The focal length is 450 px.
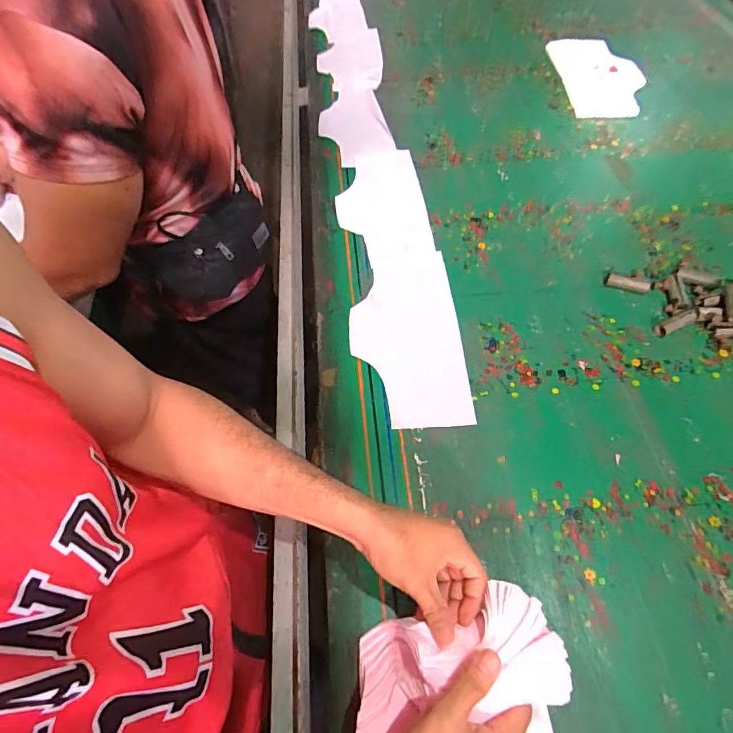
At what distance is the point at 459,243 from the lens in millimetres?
786

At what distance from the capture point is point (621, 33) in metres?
1.10

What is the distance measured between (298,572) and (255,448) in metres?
0.17

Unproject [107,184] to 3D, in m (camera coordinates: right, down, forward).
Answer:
(-0.325, -0.228, 0.562)

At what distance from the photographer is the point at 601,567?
0.50 meters

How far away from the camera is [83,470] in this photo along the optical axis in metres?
0.24

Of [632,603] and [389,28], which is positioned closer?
[632,603]

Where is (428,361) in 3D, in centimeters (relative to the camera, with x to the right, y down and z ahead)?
(9.2, -0.8, 66.5)

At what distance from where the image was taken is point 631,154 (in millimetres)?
884

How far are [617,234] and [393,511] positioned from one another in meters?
0.65

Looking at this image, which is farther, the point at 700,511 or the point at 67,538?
the point at 700,511

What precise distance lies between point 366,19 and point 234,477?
4.579 feet

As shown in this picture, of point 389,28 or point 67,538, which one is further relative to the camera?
point 389,28

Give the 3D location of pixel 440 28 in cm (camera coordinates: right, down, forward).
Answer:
(18.8, -86.3, 114.4)

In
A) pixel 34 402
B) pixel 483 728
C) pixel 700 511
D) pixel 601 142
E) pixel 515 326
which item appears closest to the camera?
pixel 34 402

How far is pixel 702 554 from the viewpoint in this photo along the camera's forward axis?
50.4cm

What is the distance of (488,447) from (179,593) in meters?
0.39

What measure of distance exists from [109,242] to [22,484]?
498 mm

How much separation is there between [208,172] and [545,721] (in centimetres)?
81.8

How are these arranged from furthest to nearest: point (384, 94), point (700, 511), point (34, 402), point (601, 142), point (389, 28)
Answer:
point (389, 28)
point (384, 94)
point (601, 142)
point (700, 511)
point (34, 402)

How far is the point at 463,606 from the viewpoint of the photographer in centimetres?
41.6

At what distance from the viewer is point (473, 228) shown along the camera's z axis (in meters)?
0.80

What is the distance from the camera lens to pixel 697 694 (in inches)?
17.25
